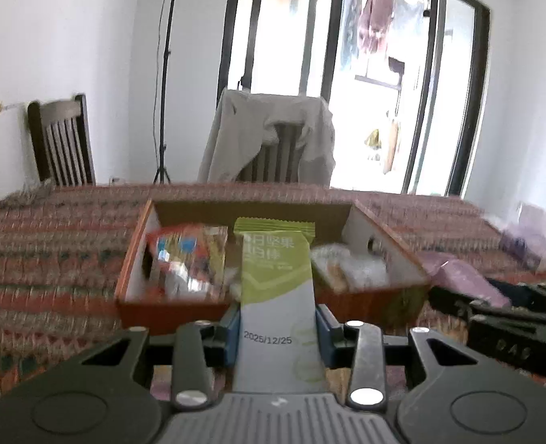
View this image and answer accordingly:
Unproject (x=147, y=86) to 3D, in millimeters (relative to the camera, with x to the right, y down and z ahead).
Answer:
(-788, -857, 1647)

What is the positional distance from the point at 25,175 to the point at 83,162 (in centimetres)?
35.9

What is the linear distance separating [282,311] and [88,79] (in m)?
1.363

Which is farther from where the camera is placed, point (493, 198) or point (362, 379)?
point (493, 198)

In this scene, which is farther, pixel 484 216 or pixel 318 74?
pixel 318 74

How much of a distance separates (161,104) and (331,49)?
4.066ft

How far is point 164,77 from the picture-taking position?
148.6cm

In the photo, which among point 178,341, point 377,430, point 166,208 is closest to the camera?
point 377,430

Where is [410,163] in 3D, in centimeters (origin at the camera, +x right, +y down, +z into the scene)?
(120.2, -52.8, 242.9)

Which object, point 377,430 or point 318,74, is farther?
point 318,74

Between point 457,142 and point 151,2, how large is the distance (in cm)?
278.2

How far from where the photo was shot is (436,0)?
69.65 inches

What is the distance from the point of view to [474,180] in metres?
2.483

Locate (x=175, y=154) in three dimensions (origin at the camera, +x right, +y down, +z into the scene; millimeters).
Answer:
(-623, -433, 1833)

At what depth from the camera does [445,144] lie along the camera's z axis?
8.176ft

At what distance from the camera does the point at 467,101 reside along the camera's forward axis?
7.333 ft

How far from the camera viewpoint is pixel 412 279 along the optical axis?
13.16 inches

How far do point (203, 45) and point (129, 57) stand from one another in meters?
0.483

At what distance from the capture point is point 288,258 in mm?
172

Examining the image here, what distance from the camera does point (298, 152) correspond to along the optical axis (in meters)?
1.266

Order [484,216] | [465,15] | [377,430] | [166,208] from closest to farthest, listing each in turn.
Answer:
[377,430] < [166,208] < [484,216] < [465,15]

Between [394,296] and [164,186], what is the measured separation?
56.3cm

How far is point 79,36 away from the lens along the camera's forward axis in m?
0.826
